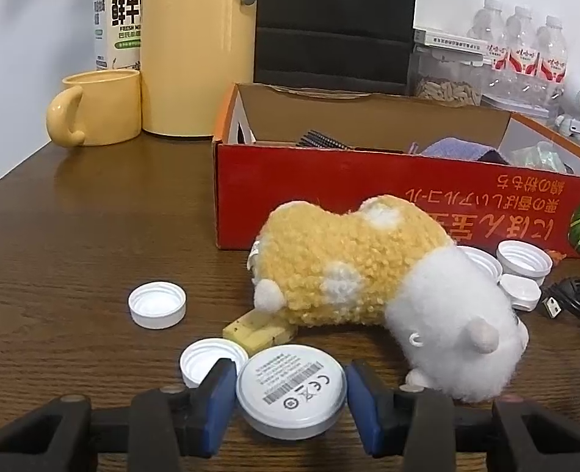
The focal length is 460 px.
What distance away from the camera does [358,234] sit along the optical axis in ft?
0.68

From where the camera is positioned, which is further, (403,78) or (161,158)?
(403,78)

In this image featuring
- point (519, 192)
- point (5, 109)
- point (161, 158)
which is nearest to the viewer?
point (519, 192)

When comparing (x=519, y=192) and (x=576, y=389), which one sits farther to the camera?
(x=519, y=192)

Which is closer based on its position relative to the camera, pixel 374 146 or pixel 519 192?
pixel 519 192

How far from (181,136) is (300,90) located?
0.492 feet

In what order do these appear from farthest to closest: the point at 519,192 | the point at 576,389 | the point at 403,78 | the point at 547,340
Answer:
the point at 403,78 > the point at 519,192 > the point at 547,340 > the point at 576,389

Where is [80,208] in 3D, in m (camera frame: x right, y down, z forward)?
(-0.169, -0.024, 0.342)

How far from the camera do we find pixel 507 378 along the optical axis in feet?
0.57

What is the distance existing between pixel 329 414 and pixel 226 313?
0.358 ft

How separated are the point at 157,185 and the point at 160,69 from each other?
0.18m

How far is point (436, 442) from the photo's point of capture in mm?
76

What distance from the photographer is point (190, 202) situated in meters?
0.36

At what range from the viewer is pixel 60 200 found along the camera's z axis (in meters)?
0.35

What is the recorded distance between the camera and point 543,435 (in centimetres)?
8.0

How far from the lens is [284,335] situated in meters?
0.21

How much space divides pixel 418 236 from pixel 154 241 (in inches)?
6.94

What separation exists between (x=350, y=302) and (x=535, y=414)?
122 millimetres

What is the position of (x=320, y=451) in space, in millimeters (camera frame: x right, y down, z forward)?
(12, 83, 162)

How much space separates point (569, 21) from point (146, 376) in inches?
34.91

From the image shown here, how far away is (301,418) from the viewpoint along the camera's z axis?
13.6 centimetres

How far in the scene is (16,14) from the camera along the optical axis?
65.4 centimetres

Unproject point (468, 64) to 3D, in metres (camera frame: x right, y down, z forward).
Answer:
(0.254, -0.248, 0.586)
